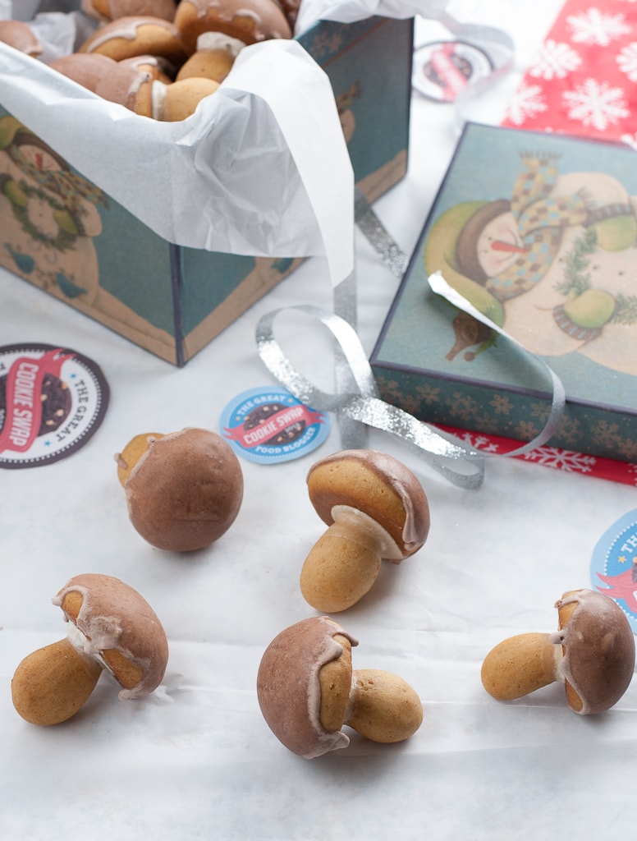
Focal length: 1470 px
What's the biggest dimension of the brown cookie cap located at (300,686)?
Somewhere around 4.4 centimetres.
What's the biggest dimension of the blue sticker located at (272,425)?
Somewhere around 4.5 centimetres.
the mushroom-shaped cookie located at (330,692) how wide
I'd say 4.3 centimetres.
